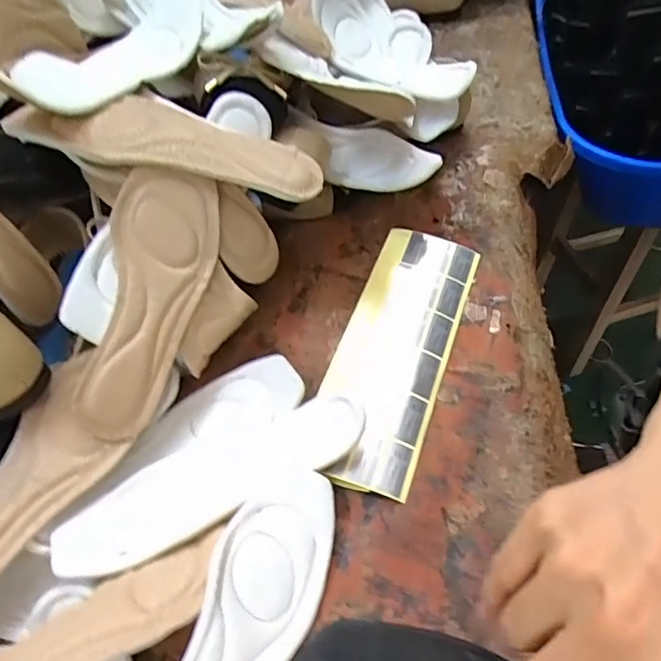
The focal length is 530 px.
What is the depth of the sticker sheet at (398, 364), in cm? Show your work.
Edges: (426, 233), (350, 488)
Physical size ≈ 22.0 cm
Apparent size = √((426 - 350)² + (488 - 233)²) = 266 px
Distance = focal length × physical size / apparent size = 530 × 22.0 / 266 = 43.8 cm
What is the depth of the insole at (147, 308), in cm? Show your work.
Edges: (177, 173), (122, 442)
Physical size ≈ 19.7 cm
Apparent size = √((177 - 122)² + (442 - 173)²) = 275 px
Distance = focal length × physical size / apparent size = 530 × 19.7 / 275 = 38.0 cm
